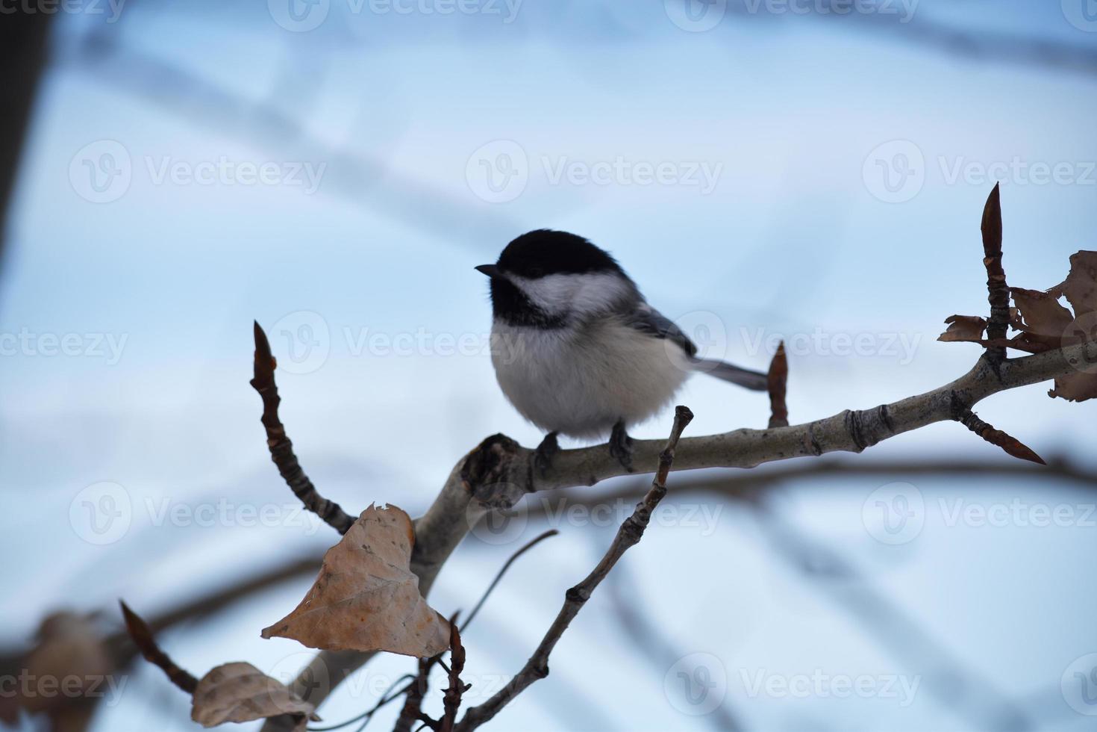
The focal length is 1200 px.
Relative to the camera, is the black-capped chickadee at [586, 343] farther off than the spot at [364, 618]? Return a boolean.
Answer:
True
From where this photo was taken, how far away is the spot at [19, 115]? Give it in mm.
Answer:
397
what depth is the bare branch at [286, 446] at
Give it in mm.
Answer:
331
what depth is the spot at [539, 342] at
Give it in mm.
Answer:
439
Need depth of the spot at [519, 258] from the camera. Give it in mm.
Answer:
455
